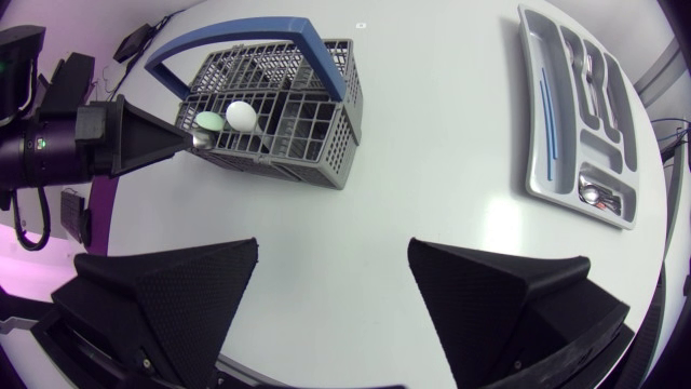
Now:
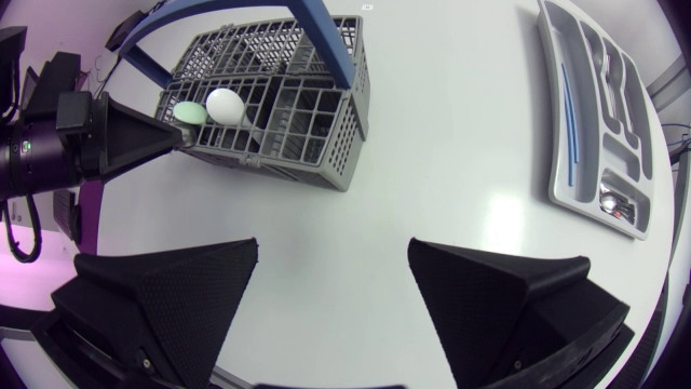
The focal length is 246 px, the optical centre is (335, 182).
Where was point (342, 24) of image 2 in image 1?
[336, 46]
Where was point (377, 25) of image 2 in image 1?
[370, 40]
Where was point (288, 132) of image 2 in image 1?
[293, 136]
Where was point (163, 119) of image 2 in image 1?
[182, 126]
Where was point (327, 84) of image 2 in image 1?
[324, 98]
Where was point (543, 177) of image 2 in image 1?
[521, 172]
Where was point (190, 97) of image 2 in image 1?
[208, 108]
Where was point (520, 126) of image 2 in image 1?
[500, 129]
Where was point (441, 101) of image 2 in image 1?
[426, 109]
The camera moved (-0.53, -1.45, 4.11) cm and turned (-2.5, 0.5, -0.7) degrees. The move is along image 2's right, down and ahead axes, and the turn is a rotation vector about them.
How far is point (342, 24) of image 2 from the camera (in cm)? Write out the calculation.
In image 1: (336, 46)
Lens distortion: too large to triangulate
Depth by eye ≈ 18.5 cm
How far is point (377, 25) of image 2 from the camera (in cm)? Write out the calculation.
In image 1: (370, 40)
Lens distortion: too large to triangulate
Depth by eye ≈ 31.8 cm
